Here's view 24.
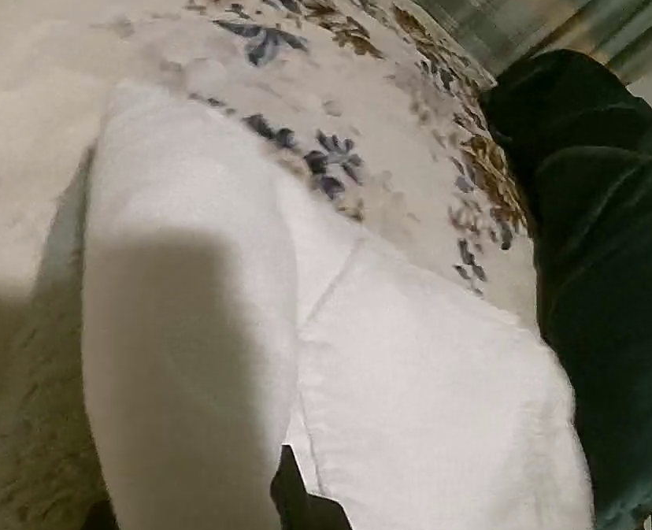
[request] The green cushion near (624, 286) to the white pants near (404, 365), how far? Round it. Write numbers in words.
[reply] forty-seven centimetres
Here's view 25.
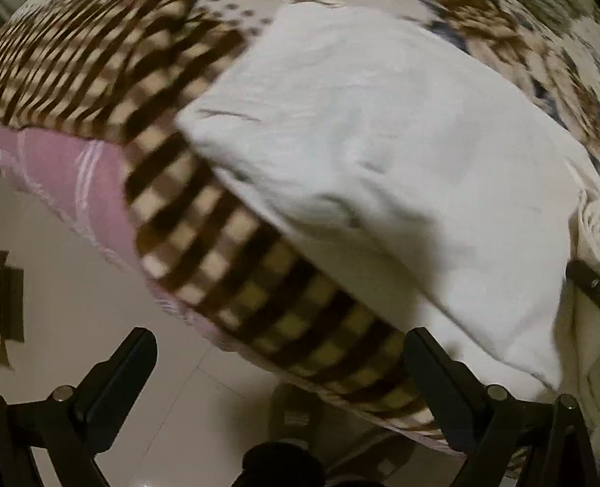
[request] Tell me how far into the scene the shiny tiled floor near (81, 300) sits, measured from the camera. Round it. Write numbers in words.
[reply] sixty-five centimetres
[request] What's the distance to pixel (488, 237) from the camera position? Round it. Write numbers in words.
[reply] fifteen centimetres
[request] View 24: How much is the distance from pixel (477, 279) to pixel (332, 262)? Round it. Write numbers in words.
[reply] thirty-five centimetres
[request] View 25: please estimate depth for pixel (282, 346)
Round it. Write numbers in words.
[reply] fifteen centimetres
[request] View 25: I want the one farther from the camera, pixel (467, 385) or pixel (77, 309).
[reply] pixel (77, 309)
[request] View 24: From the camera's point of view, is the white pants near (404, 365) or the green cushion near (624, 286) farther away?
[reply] the green cushion
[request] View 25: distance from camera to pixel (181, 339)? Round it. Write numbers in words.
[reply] sixty-three centimetres
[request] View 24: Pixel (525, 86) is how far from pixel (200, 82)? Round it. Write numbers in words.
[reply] sixty-one centimetres
